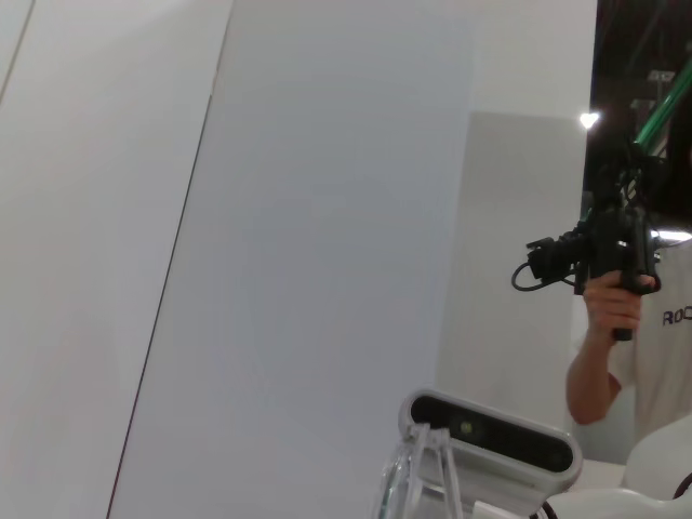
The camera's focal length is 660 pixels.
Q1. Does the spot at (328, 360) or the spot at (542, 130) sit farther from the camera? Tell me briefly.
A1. My answer is the spot at (542, 130).

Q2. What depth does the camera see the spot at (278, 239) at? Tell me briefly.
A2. About 36.9 in from the camera.

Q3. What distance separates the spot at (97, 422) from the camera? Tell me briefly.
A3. Looks like 30.9 in.

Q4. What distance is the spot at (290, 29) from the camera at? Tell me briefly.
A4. Roughly 42.0 in from the viewpoint.

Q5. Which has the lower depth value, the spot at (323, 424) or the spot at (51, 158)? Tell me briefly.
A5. The closer one is the spot at (51, 158).

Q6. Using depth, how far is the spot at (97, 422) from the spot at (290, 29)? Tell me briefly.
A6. Straight line: 26.1 in.

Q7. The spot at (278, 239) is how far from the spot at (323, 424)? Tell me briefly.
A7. Estimated: 10.5 in.

